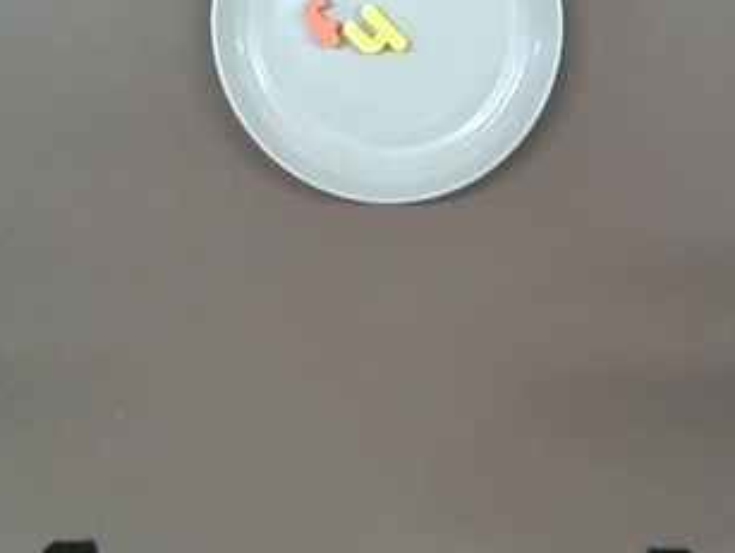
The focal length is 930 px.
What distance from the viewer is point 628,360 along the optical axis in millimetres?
577

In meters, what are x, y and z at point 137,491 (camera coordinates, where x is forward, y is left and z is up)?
(0.630, 0.150, -0.141)

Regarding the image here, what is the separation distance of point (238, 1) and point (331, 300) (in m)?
0.188

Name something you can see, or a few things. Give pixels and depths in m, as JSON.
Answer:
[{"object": "beige plate", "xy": [460, 84], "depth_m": 0.539}]

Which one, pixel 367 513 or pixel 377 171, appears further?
pixel 367 513

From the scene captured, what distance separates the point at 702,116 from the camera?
1.759ft

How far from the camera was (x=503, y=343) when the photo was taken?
58.2cm

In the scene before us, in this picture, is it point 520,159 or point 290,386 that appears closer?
point 520,159

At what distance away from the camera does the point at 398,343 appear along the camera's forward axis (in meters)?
0.588

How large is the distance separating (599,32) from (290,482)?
0.346 m

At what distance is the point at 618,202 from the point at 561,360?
0.349 ft

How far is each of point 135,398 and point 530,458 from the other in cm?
25.7

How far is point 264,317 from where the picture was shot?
59.2 cm

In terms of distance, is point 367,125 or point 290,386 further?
point 290,386

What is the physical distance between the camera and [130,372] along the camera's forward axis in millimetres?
609

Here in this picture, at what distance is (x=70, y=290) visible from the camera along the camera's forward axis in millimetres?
598

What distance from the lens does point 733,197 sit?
0.546 m

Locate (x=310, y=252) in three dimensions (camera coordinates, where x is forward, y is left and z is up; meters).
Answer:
(0.578, 0.035, 0.015)
